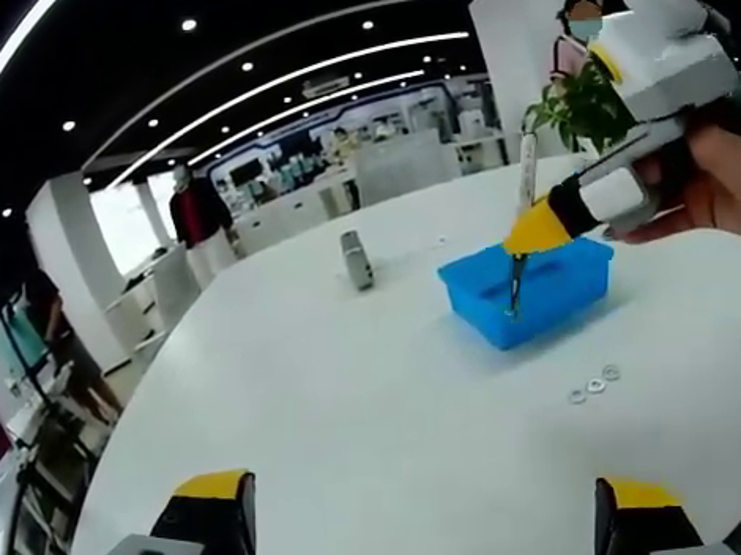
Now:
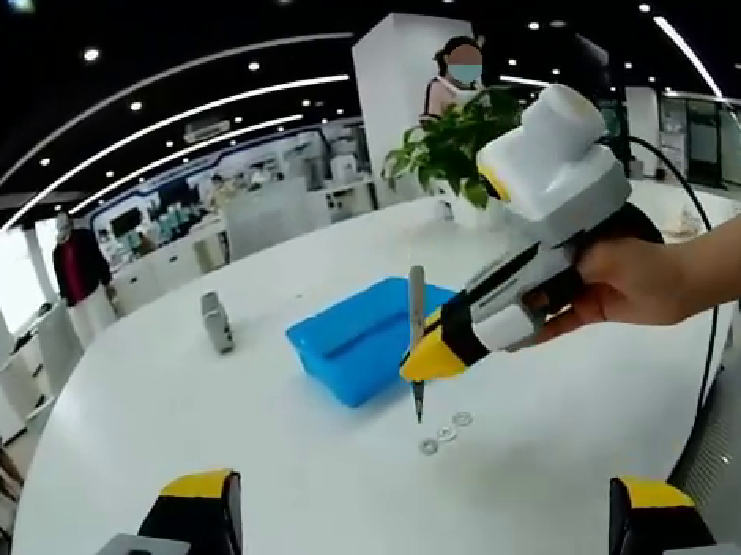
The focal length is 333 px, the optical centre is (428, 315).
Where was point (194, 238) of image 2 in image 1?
[319, 187]
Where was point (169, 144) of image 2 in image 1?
[287, 100]
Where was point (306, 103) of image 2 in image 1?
[427, 59]
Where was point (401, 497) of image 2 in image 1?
[546, 443]
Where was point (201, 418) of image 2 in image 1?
[337, 350]
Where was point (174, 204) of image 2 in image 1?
[296, 155]
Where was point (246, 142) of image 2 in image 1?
[368, 97]
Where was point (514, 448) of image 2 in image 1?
[657, 409]
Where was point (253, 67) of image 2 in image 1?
[367, 25]
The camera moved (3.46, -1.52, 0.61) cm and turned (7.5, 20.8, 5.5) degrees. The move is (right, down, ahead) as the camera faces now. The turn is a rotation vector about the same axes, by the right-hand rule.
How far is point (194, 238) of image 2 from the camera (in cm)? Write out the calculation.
Same point in image 1: (319, 187)
Lens distortion: too large to triangulate
Estimated depth ≈ 216.6 cm
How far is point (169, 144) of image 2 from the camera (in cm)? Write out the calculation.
Same point in image 1: (287, 100)
Lens distortion: too large to triangulate
Estimated depth ≈ 349.6 cm
